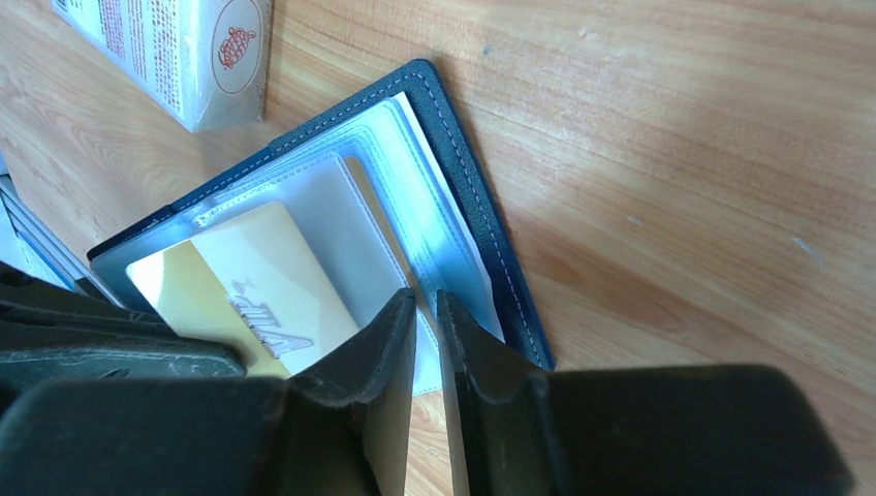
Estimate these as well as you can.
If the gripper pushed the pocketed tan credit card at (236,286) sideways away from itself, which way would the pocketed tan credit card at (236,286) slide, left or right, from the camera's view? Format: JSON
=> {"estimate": "left"}
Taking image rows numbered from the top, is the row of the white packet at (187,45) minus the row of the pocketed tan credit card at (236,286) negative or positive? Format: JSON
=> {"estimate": "negative"}
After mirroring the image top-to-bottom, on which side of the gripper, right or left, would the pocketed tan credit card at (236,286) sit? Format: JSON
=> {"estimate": "left"}
